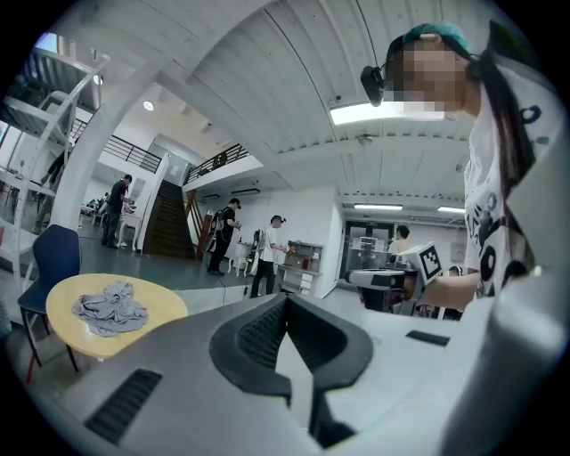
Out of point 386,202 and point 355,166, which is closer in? point 355,166
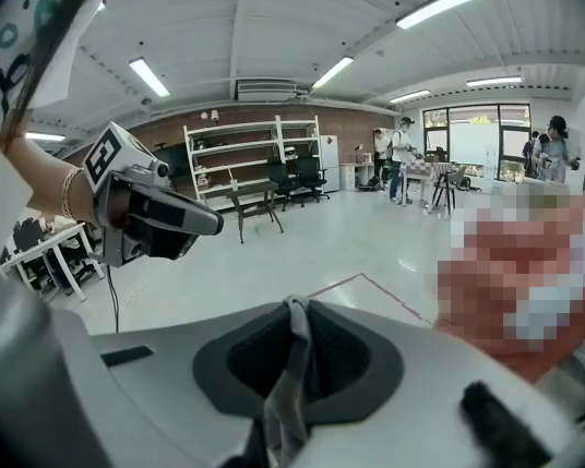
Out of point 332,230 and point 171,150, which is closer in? point 332,230
